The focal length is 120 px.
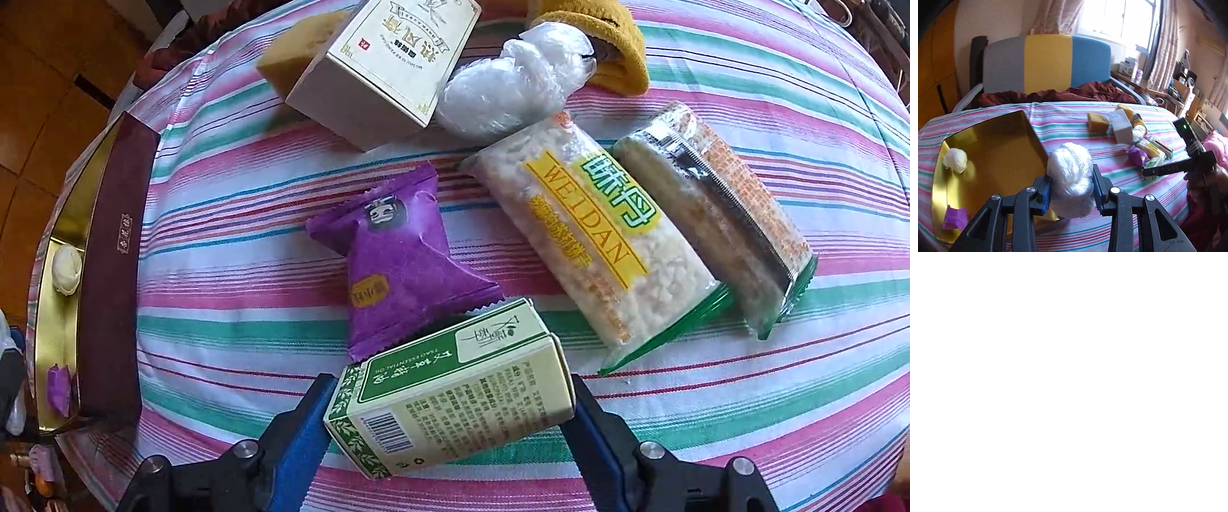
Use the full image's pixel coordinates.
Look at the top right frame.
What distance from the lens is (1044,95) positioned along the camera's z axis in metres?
0.461

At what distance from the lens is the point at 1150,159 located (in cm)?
28.9

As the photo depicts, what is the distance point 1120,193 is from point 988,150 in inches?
11.97

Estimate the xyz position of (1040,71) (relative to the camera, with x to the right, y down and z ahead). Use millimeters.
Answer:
(-241, -496, 809)

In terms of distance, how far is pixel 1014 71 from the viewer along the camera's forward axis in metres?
0.751

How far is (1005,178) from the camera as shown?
206 millimetres

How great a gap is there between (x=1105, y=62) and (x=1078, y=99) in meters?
0.675

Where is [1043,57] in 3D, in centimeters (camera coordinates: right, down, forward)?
(-22.4, -59.6, 75.7)

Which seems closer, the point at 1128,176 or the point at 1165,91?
the point at 1128,176

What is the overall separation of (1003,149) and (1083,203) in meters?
0.249

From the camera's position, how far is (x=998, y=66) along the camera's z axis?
0.686 metres

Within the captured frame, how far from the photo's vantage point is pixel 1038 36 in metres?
0.662

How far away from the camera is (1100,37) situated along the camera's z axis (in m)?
0.972

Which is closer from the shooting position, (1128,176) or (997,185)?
(997,185)

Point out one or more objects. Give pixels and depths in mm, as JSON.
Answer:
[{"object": "gold tray", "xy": [999, 147], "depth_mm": 262}]

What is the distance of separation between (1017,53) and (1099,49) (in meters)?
0.673

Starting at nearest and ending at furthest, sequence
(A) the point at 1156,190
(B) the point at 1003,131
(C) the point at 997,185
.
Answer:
(C) the point at 997,185
(A) the point at 1156,190
(B) the point at 1003,131

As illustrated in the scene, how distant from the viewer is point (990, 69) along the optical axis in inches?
26.71
